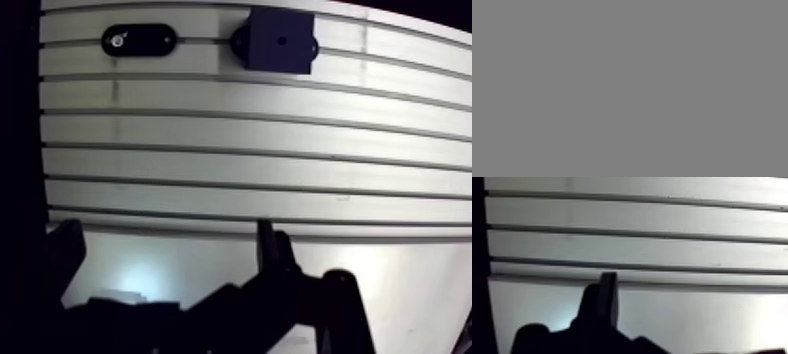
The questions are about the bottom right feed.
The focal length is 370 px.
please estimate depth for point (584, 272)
It's roughly 21.1 in from the lens.
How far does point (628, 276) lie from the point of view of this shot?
Close to 21.2 in.
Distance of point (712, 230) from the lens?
About 20.1 in.
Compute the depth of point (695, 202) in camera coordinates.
That's 19.7 in.
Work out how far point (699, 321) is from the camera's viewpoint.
About 21.9 in from the camera.
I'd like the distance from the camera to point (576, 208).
Roughly 19.7 in.
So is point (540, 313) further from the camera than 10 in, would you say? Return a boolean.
true
